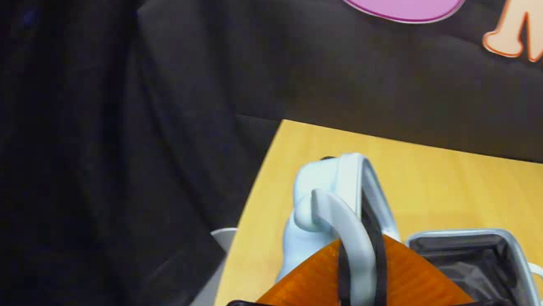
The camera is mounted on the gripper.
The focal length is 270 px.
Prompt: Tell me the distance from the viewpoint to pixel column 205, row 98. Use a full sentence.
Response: Pixel column 205, row 98 appears at a camera distance of 69.5 cm.

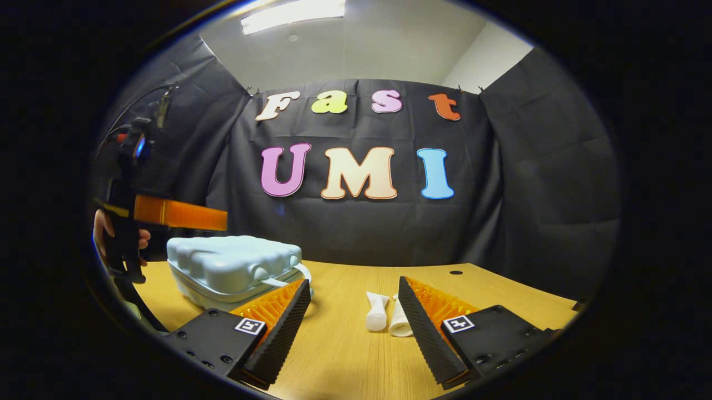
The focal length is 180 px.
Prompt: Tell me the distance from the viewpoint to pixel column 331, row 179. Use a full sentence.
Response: Pixel column 331, row 179 appears at a camera distance of 89.4 cm.

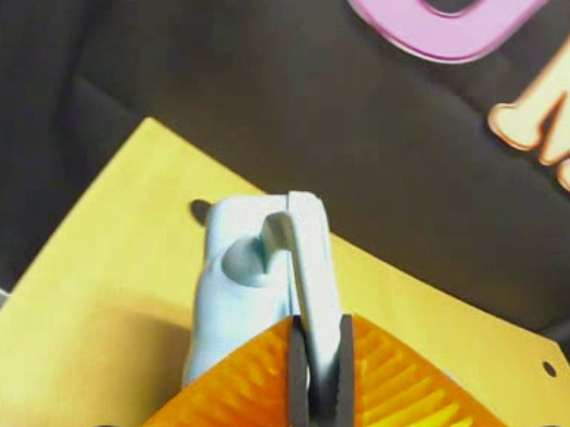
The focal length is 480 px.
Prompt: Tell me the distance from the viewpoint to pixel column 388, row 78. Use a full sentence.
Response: Pixel column 388, row 78 appears at a camera distance of 63.9 cm.

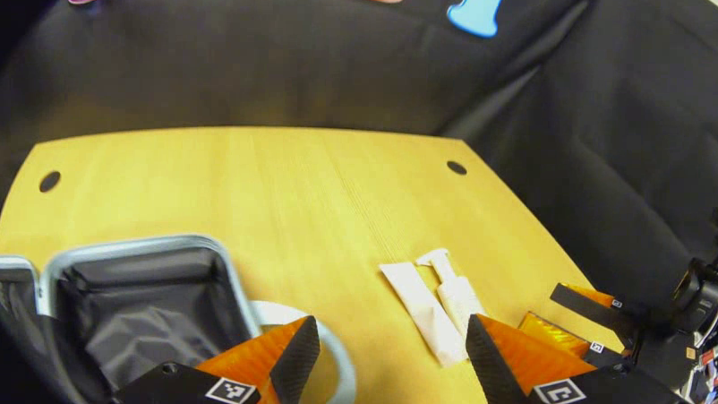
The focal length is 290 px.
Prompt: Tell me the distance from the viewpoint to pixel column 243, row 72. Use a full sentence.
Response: Pixel column 243, row 72 appears at a camera distance of 45.7 cm.

